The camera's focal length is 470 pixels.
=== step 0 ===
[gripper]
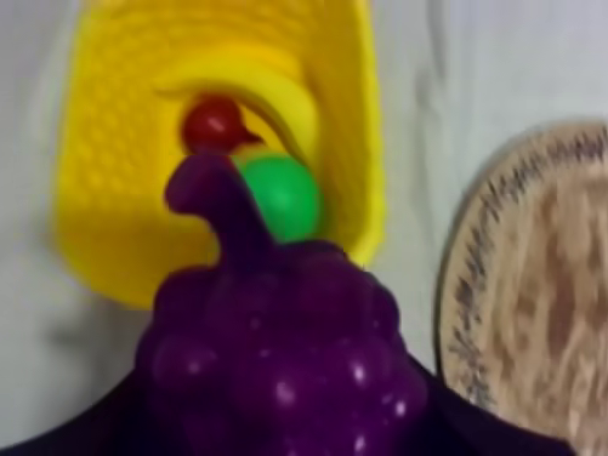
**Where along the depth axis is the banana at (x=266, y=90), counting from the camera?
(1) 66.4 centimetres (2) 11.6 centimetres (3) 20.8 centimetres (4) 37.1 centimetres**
(4)

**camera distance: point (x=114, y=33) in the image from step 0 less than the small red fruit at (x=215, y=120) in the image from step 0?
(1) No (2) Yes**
(2)

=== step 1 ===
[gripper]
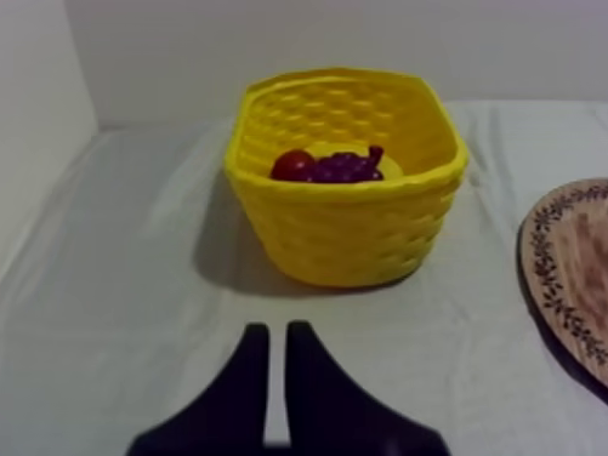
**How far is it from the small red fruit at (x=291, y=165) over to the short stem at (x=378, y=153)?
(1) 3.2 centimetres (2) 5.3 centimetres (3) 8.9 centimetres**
(3)

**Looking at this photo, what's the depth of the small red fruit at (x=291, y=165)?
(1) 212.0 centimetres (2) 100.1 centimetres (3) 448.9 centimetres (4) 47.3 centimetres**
(4)

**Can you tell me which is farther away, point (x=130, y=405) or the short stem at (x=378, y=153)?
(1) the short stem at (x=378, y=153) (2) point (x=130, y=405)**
(1)

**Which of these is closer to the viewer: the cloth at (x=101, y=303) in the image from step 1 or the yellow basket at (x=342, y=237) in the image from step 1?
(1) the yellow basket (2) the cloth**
(1)

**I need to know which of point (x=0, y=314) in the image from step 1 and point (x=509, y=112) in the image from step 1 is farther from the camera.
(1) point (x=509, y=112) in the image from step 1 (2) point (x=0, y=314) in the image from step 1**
(1)

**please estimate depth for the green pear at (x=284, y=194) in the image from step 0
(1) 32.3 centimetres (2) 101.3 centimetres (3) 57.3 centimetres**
(1)

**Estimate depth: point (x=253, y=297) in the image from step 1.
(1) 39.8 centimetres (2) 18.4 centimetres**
(1)

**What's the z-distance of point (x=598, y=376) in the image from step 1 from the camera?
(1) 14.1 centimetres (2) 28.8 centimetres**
(2)

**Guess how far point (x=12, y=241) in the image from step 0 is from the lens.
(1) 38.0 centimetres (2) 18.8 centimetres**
(1)

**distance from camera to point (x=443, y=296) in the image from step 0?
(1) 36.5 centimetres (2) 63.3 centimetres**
(1)

